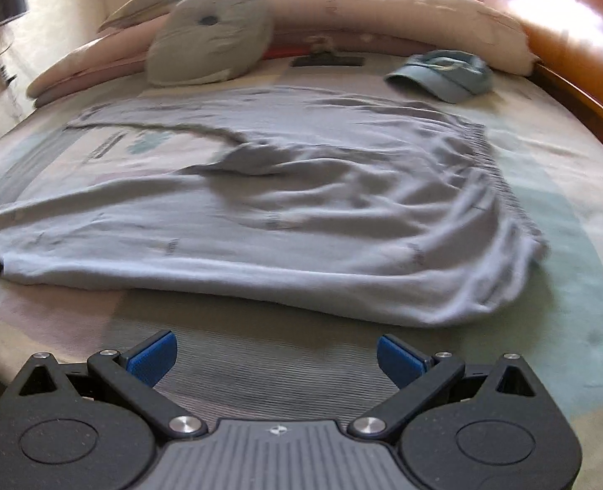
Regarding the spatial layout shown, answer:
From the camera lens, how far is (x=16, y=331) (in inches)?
7.13

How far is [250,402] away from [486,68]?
69.6 centimetres

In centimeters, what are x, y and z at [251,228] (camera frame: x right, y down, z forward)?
(-3.9, -1.3, 24.3)

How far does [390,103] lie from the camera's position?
0.419 meters

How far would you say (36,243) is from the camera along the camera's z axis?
25.7cm

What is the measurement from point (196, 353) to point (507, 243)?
9.19 inches

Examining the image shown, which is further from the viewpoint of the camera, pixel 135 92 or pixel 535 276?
pixel 135 92

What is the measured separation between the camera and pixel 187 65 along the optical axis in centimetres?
56.9

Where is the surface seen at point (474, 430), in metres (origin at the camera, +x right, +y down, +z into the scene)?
(0.037, 0.038, 0.049)

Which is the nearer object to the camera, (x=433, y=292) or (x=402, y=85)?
(x=433, y=292)

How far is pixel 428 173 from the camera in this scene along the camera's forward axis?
0.888 ft

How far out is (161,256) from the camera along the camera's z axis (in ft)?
0.748

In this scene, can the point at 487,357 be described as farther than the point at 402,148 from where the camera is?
No

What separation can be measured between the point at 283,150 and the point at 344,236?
11.8 centimetres

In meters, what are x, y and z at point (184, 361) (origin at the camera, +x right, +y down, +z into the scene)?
(-0.070, 0.070, 0.169)

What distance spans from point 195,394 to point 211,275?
79mm

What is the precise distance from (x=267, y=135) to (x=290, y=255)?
0.191m

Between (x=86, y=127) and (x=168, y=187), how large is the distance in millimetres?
430

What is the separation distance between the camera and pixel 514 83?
0.587 m

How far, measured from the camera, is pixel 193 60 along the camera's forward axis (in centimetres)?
56.3

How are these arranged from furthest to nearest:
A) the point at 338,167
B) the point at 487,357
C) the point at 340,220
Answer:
the point at 338,167
the point at 340,220
the point at 487,357

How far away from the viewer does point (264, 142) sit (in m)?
0.321

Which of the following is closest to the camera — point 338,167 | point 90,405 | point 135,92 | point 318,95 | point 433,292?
point 90,405
